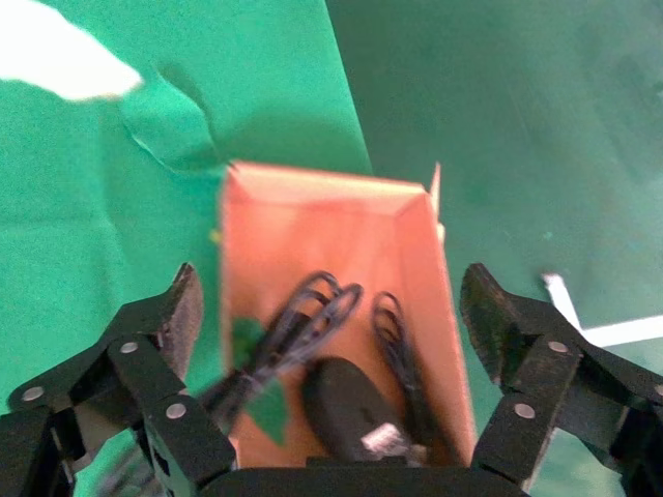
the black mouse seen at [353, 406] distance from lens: 34.0 centimetres
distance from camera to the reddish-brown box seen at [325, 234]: 43.1 centimetres
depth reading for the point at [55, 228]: 31.9 centimetres
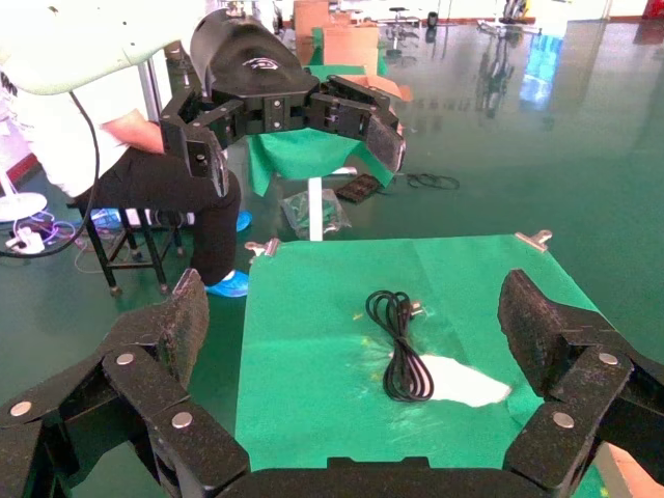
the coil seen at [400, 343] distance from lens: 68.5 centimetres
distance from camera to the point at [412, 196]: 232.5 centimetres
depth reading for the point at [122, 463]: 127.0 centimetres
